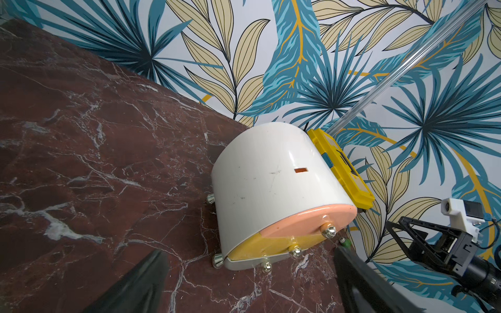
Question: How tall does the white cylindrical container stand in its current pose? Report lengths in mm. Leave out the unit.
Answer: 254

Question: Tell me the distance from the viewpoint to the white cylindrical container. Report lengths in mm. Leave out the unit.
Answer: 246

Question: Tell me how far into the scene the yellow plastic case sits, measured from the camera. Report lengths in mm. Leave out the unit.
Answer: 622

